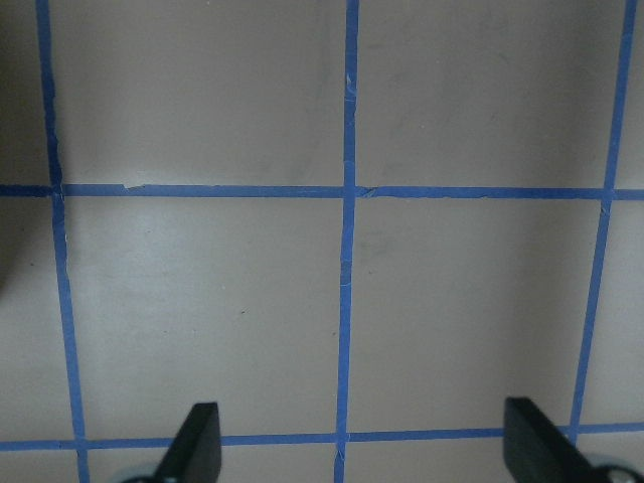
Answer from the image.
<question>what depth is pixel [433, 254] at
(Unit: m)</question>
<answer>0.442 metres</answer>
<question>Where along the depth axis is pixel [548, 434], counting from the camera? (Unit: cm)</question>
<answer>12.0 centimetres</answer>
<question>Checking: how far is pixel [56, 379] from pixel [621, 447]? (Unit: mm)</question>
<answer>583 millimetres</answer>
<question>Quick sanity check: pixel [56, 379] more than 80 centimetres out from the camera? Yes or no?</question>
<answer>no</answer>
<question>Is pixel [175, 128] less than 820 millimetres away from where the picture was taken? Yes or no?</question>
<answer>yes</answer>
